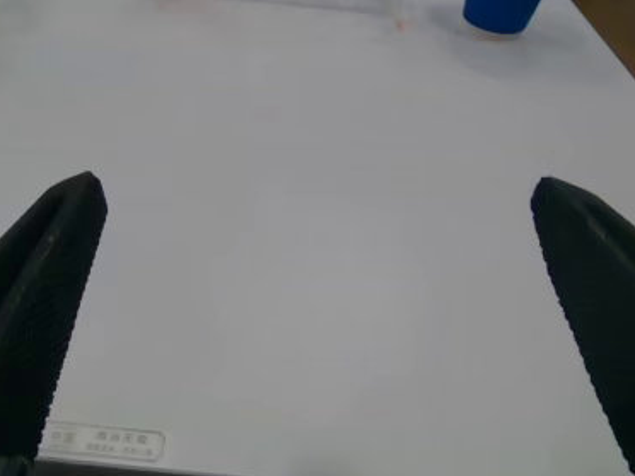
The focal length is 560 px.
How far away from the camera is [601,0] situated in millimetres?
2580

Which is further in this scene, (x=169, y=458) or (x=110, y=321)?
(x=110, y=321)

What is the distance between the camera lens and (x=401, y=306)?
11.19 inches

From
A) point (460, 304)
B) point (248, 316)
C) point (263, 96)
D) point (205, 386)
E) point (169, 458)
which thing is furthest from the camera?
point (263, 96)

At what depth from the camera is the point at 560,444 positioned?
24.5 cm

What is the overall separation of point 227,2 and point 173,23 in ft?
0.21

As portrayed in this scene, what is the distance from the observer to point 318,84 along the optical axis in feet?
1.38

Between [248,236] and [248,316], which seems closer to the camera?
[248,316]

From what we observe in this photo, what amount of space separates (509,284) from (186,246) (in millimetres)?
173

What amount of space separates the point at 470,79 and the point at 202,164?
0.784ft

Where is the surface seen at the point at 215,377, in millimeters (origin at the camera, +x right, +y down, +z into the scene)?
(-45, 61, 242)

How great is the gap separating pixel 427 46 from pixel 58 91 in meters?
0.30

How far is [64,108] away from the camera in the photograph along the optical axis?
36.0 centimetres

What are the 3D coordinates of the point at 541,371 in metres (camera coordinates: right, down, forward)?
(0.105, 0.062, 0.270)

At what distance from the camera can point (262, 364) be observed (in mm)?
250

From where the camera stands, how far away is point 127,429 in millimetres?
220

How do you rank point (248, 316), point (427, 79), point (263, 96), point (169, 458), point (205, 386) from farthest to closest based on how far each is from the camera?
point (427, 79), point (263, 96), point (248, 316), point (205, 386), point (169, 458)

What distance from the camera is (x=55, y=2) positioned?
46.2cm

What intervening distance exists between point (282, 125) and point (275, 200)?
0.08 metres

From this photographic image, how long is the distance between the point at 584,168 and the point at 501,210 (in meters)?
0.09

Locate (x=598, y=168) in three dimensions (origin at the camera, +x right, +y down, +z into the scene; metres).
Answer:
(0.191, -0.048, 0.389)

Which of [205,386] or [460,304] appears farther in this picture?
[460,304]

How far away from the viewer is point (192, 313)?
0.861 ft
